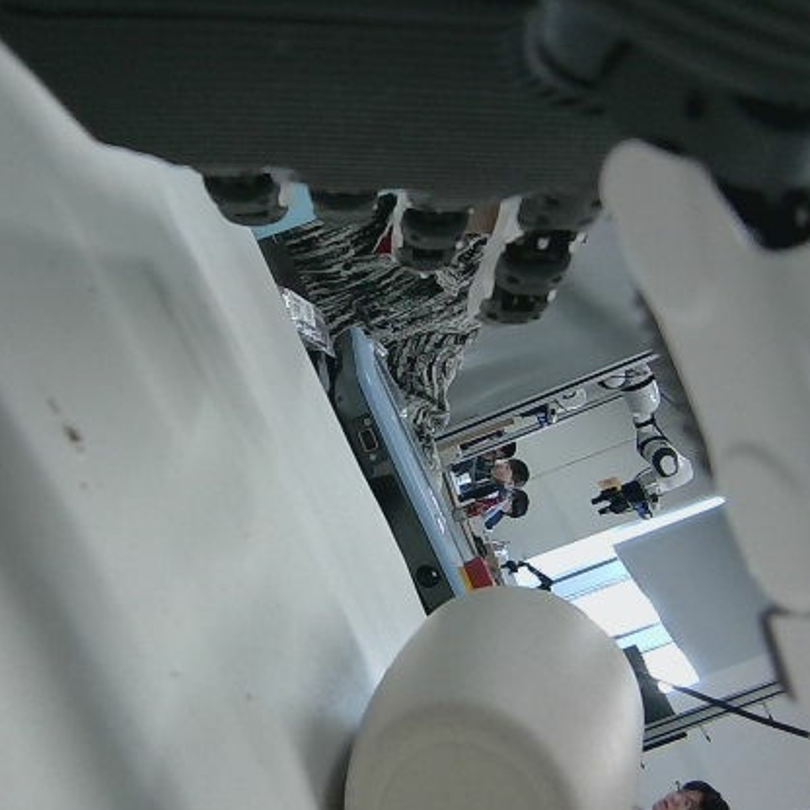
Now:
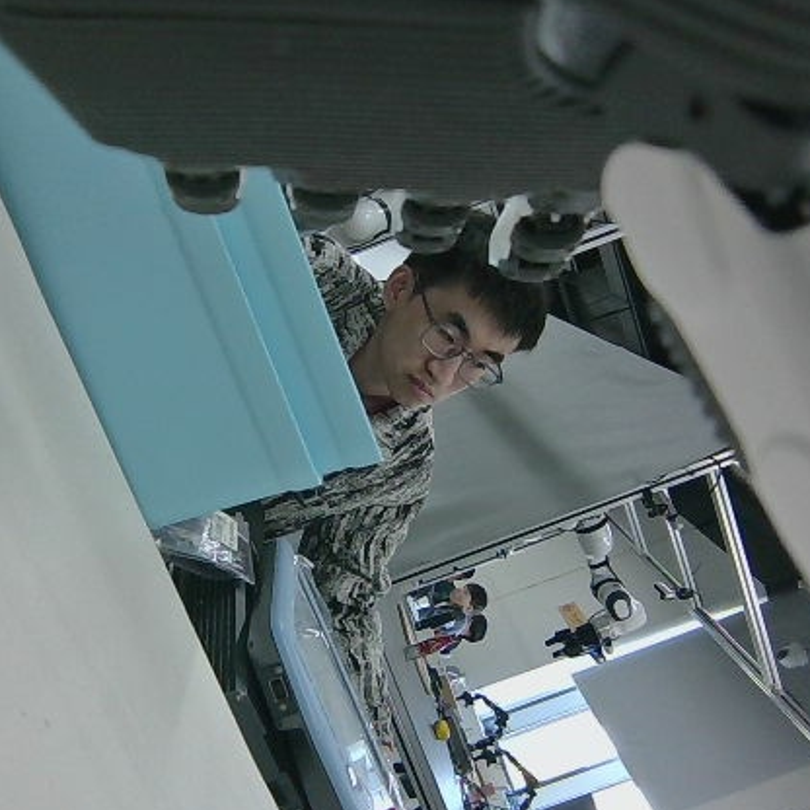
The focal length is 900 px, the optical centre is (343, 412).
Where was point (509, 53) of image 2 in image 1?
on the gripper
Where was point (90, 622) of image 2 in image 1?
[223, 260]
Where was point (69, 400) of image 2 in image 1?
hidden
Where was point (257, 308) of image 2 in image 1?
out of view
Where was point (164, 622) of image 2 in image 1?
[277, 309]
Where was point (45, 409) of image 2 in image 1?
hidden
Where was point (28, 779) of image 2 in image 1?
[199, 330]
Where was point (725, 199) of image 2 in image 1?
on the gripper
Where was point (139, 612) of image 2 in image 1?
[257, 286]
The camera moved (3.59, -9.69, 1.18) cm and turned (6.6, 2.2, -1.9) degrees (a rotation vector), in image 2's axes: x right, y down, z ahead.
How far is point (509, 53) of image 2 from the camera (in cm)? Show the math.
In image 1: it moves with the camera, so can't triangulate
Depth ≈ 7.5 cm
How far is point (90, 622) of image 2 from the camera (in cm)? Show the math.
In image 1: (223, 260)
Lens distortion: small
Without the rotation = (223, 260) rotated by (-6.6, -2.2, 1.9) degrees = (193, 360)
Disparity in y = 360 - 622 = -262 px
Pixels from centre = 360 - 412 = -52 px
Depth = (focal length * move down - pixels from centre * move ahead) / disparity = (900 * (-9.69) - (-52) * 1.18) / (-262) = (-8721 - (-61.36)) / (-262) = -8659.64 / (-262) = 33.1 cm
